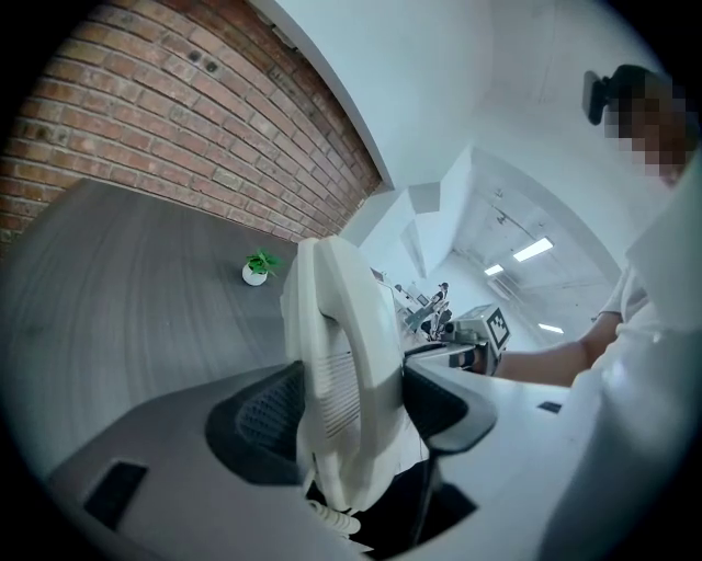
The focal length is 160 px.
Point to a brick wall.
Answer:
[165, 144]

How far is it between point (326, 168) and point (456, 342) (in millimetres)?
886

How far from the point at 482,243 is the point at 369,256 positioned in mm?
4242

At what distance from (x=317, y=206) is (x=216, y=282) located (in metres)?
0.708

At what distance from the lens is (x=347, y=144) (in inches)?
27.32

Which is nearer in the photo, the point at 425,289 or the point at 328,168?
the point at 328,168

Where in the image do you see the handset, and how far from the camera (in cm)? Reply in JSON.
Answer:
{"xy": [340, 361], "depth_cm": 11.0}

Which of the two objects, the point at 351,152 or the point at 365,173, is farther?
the point at 365,173

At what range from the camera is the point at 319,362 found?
10.1 cm

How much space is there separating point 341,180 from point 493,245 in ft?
14.504

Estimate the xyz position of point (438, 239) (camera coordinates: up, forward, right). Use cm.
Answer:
(73.2, 264.6, 151.7)

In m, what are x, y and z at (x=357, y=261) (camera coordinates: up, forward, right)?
(0.014, 0.113, 0.004)

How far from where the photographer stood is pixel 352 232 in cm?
110.9

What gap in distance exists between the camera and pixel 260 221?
69.4 cm

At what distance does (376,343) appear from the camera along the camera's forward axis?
0.318ft

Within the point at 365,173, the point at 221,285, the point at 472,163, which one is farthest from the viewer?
the point at 472,163

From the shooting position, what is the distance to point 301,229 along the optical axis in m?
0.896

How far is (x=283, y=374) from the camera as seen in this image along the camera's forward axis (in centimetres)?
8.5

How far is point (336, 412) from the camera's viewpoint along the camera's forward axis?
10.0 centimetres
